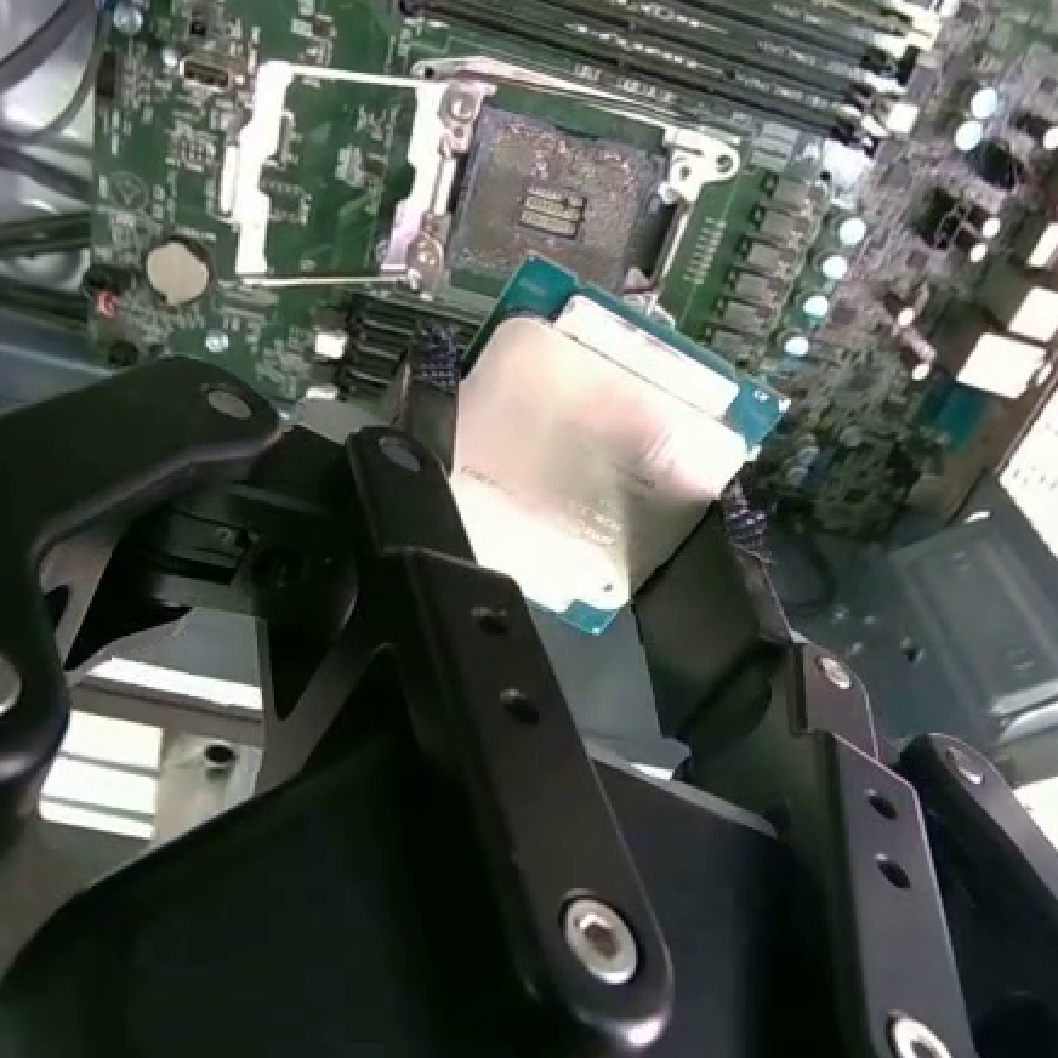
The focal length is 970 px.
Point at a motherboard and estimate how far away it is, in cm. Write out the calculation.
Position in the image: (782, 151)
Edges: (93, 246), (1005, 246)
Apparent size = 1005 − 93 = 912 px
Real size ≈ 29.5 cm
Depth = focal length × real size / apparent size = 970 × 29.5 / 912 = 31.4 cm
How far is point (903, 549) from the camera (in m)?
0.321
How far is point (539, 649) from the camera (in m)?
0.087
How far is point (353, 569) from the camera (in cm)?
10.6
